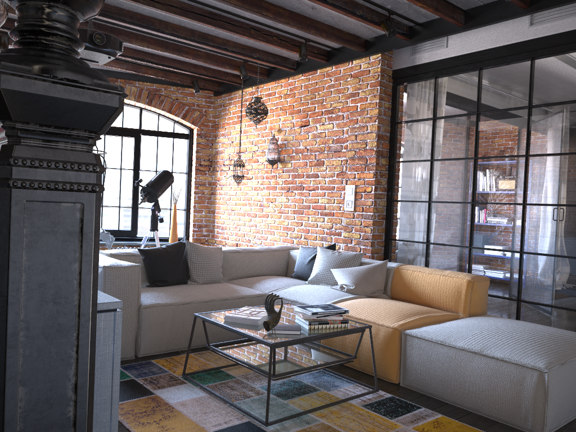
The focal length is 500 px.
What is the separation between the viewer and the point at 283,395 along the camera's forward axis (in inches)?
112

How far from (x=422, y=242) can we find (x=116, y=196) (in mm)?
40985

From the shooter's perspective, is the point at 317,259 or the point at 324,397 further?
the point at 317,259

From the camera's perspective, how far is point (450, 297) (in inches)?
145

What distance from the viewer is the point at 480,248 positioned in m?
4.12

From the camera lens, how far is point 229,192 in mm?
6634

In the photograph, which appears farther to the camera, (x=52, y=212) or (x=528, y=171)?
(x=528, y=171)

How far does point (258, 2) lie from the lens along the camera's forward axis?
3953mm

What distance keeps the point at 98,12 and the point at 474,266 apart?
388 centimetres

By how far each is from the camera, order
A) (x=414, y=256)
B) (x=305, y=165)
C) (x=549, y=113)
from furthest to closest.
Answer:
1. (x=305, y=165)
2. (x=414, y=256)
3. (x=549, y=113)

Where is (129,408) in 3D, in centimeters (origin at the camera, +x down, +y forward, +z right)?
(98, 257, -82)

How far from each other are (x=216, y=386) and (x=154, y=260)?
144 centimetres

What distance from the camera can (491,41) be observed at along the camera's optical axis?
159 inches

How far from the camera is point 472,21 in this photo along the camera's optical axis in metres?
3.95

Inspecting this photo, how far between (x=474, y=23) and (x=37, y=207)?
3.98 metres

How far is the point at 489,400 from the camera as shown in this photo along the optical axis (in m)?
2.65

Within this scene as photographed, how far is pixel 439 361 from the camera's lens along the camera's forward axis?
9.47ft

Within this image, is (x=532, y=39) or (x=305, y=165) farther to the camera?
(x=305, y=165)

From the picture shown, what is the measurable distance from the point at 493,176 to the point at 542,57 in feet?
3.15

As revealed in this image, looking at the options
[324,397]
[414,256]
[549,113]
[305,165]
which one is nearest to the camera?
[324,397]

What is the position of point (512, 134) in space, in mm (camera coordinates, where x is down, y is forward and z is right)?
(-668, 3942, 1776)

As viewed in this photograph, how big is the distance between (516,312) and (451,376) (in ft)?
4.48

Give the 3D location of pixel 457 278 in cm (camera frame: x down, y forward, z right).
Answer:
(44, 369, 126)
